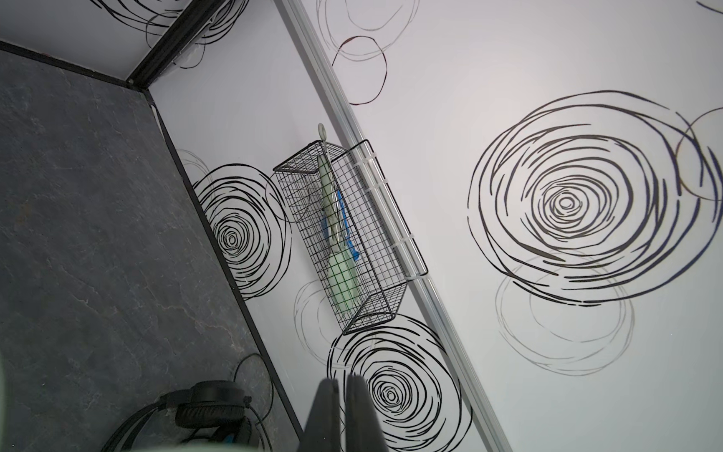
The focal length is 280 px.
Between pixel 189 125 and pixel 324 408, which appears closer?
pixel 324 408

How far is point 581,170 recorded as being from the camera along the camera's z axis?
1.555ft

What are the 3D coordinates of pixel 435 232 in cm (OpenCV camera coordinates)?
(13.9, 1.2, 54.8)

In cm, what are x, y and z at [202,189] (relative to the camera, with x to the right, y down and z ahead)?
(-40.7, -8.7, 68.4)

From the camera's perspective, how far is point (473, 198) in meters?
0.523

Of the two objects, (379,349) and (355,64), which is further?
(379,349)

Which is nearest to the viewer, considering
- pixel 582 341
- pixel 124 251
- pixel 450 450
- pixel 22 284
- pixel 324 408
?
pixel 324 408

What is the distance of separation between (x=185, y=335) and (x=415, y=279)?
440 millimetres

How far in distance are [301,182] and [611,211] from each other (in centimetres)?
53.7

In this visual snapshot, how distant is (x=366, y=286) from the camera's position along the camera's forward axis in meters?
0.577

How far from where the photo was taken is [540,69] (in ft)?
1.552

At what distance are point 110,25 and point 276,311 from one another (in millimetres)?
667

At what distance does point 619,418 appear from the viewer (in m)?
0.502

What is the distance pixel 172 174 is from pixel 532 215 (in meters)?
0.743

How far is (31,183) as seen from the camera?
0.381 metres

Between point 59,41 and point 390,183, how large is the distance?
27.49 inches

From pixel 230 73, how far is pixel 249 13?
0.126 m

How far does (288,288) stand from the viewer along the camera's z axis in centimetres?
66.2

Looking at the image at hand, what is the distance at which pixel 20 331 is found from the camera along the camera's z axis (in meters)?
0.313

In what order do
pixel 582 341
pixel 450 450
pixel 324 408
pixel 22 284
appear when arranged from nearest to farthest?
pixel 324 408 < pixel 22 284 < pixel 582 341 < pixel 450 450

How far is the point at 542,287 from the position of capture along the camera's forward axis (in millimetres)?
509

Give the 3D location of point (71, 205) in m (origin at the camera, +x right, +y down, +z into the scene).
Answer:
(-0.468, -0.032, 0.415)
